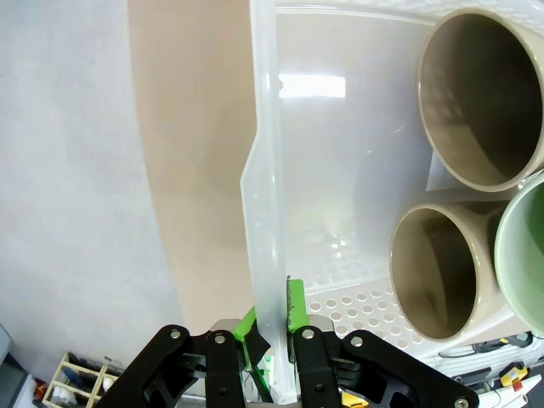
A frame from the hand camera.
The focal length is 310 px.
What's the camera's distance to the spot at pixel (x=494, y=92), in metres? 0.145 metres
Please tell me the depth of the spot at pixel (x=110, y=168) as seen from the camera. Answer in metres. 1.164 metres
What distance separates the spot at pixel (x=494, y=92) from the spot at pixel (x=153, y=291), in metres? 1.684 metres
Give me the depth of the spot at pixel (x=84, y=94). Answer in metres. 0.997 metres
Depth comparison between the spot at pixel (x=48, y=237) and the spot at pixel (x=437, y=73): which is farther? The spot at pixel (x=48, y=237)
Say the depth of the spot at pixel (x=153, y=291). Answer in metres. 1.543 metres
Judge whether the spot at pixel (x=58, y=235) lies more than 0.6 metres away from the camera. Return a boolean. True
